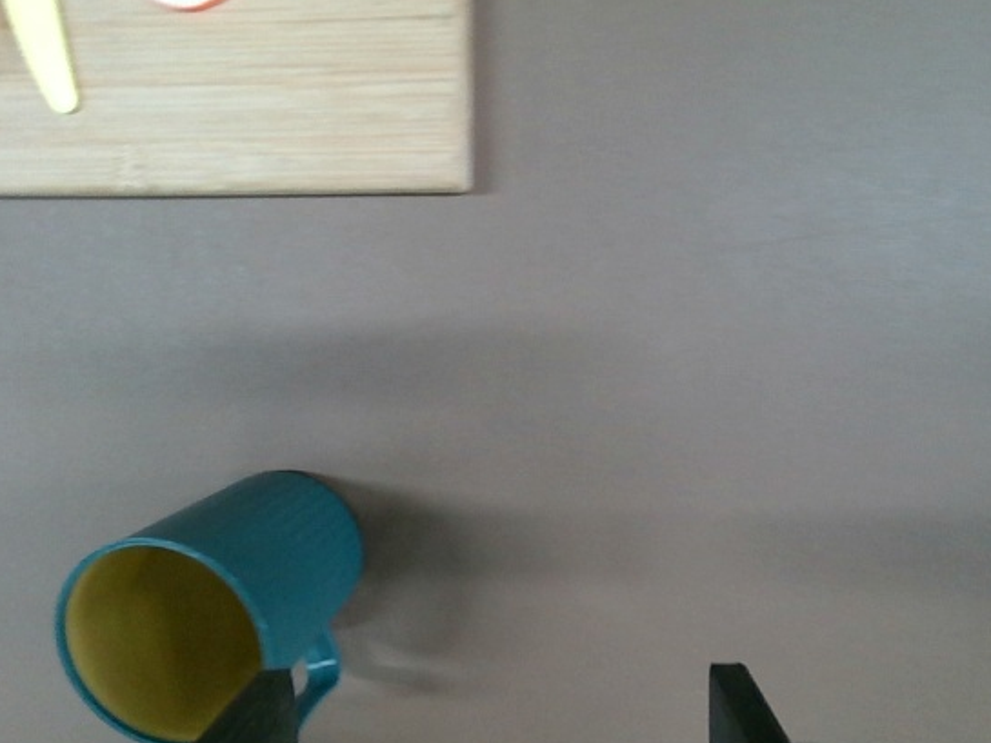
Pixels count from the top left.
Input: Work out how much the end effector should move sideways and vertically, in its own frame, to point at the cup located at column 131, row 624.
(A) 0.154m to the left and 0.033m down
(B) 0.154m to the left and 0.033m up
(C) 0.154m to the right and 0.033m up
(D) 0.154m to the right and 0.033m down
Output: (A) 0.154m to the left and 0.033m down
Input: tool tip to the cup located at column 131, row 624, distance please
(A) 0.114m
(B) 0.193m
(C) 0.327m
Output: (B) 0.193m
